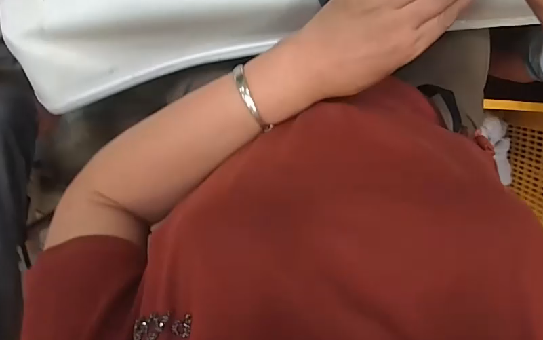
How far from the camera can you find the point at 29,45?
0.406 meters

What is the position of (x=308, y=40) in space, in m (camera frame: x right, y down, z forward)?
(0.029, -0.101, 0.316)

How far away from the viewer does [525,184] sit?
1041 mm

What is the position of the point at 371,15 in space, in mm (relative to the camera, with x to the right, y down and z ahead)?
(74, -115, 290)

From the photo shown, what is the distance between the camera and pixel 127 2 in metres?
0.391

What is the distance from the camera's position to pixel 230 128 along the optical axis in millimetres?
327

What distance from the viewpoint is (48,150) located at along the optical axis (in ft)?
4.293

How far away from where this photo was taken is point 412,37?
293mm

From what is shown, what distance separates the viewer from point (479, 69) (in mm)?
533

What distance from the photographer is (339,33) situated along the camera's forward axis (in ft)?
1.009

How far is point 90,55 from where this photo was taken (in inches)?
16.59

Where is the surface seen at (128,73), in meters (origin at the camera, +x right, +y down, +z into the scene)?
(-0.163, -0.106, 0.444)
